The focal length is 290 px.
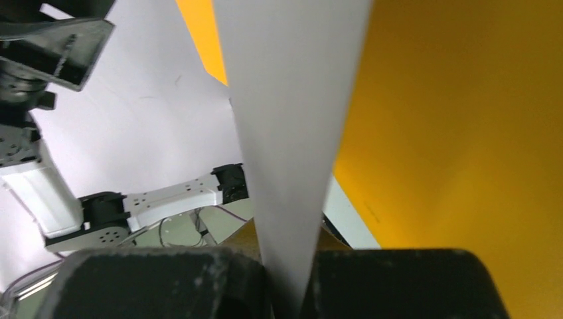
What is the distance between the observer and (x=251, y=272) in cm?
4.4

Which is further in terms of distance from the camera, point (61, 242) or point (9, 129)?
point (61, 242)

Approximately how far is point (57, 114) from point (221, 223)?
64.2 cm

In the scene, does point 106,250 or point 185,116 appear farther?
point 185,116

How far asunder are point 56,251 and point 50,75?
369mm

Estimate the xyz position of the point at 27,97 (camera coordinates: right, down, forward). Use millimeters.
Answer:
(-310, -77, 342)

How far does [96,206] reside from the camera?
543mm

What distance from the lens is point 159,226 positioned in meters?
1.01

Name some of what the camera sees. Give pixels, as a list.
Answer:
- sheet (293, 133)

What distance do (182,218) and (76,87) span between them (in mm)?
823

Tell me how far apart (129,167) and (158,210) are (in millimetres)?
376

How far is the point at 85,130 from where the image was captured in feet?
2.48

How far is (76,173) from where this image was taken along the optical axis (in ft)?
2.66

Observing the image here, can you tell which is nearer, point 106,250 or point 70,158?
point 106,250

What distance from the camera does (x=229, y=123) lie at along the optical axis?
94.9 cm

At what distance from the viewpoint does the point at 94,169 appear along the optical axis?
2.716 feet

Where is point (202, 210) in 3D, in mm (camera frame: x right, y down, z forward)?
(-303, 185, 1066)

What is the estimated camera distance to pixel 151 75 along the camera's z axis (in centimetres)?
75.0
